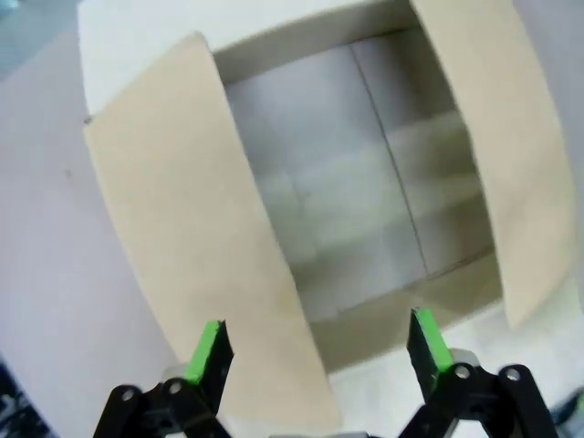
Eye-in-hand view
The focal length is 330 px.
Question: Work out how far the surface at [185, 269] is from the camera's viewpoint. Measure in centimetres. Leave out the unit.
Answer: 19.4

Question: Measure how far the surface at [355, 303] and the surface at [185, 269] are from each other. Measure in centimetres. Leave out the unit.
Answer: 19.9

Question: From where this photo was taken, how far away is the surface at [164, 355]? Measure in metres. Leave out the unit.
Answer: 0.349

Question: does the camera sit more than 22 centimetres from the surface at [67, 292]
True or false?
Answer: true

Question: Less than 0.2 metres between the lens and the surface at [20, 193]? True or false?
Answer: false

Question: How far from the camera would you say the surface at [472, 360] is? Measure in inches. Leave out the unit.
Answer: 3.8

